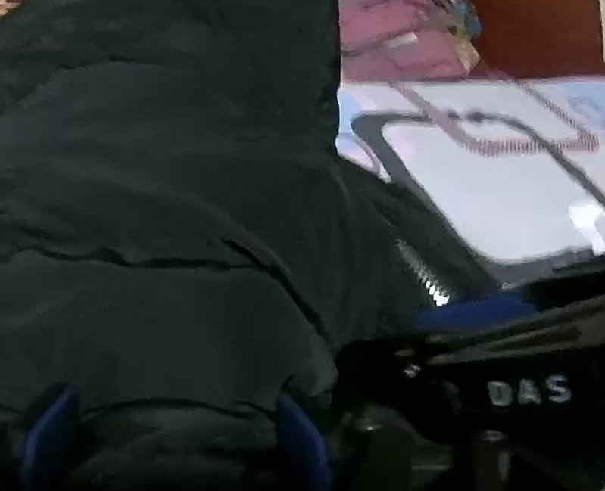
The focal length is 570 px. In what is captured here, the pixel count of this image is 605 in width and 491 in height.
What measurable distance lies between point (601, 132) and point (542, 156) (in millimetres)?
192

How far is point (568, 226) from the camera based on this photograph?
1.503ft

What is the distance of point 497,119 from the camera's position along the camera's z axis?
612 millimetres

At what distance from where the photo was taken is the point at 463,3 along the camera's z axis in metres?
1.443

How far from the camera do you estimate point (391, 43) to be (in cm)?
134.5

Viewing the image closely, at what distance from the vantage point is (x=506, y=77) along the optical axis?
1.504 m

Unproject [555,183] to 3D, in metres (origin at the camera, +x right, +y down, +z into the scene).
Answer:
(0.254, -0.062, 0.520)

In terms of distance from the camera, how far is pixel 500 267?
37.1 centimetres

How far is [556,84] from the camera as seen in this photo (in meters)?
0.782

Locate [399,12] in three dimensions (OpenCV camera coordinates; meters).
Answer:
(0.269, -0.592, 1.353)

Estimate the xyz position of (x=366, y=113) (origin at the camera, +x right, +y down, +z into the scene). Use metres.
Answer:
(0.062, -0.123, 0.520)

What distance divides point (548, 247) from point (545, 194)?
3.95 inches

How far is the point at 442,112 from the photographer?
589 millimetres

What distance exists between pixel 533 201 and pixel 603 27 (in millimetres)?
1055

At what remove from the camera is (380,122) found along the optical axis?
512 millimetres
